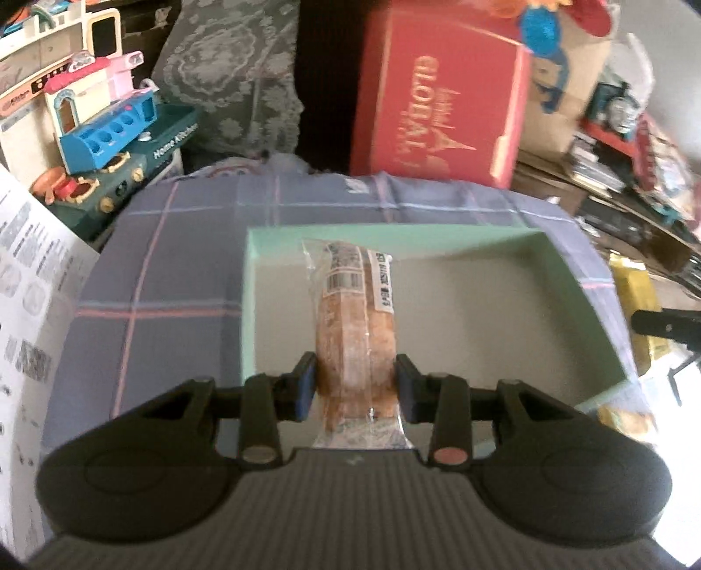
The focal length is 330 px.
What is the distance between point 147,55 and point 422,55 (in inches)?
33.94

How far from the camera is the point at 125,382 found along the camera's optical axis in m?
0.239

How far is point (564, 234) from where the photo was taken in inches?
19.82

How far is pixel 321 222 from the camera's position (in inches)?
16.27

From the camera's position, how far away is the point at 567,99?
0.548 metres

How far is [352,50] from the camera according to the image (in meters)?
0.610

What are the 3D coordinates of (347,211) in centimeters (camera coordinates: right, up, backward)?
(-0.9, 9.4, -43.2)

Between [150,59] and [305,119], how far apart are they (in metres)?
0.602

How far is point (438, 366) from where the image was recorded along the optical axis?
0.983 feet

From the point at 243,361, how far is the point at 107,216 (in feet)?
1.690

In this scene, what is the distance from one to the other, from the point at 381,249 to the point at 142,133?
706 mm

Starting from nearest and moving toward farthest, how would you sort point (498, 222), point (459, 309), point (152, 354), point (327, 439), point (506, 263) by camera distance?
point (327, 439)
point (152, 354)
point (459, 309)
point (506, 263)
point (498, 222)

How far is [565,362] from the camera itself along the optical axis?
31.6 cm

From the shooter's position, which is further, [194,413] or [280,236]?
[280,236]

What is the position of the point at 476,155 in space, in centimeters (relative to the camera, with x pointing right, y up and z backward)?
(24.5, 25.1, -58.4)

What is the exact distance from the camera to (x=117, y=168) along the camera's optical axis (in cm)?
51.9

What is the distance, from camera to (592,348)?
1.000ft

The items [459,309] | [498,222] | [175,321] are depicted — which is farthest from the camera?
[498,222]

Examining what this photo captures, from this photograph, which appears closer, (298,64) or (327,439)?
(327,439)

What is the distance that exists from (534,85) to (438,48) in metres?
0.255

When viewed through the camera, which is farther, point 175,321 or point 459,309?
point 459,309

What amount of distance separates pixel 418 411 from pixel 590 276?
49.8 centimetres

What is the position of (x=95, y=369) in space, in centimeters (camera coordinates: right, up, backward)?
(-25.6, -8.8, -23.8)
